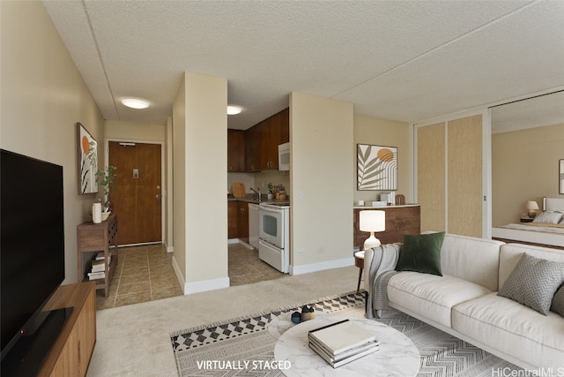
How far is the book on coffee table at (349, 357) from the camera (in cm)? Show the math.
Endpoints: (309, 347), (379, 347)
Actual size ≈ 33.9 cm
Apparent size = 379 − 309 = 70 px
Focal length ≈ 270 px
Depth = focal length × actual size / apparent size = 270 × 33.9 / 70 = 130.8 cm
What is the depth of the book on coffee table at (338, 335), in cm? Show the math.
Endpoints: (308, 334), (375, 339)
Actual size ≈ 34.6 cm
Apparent size = √((375 − 308)² + (339 − 334)²) = 67 px
Depth = focal length × actual size / apparent size = 270 × 34.6 / 67 = 139.4 cm
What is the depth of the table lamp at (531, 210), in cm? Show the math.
Endpoints: (532, 200), (532, 218)
Actual size ≈ 33.2 cm
Apparent size = 218 − 200 = 18 px
Depth = focal length × actual size / apparent size = 270 × 33.2 / 18 = 498.0 cm
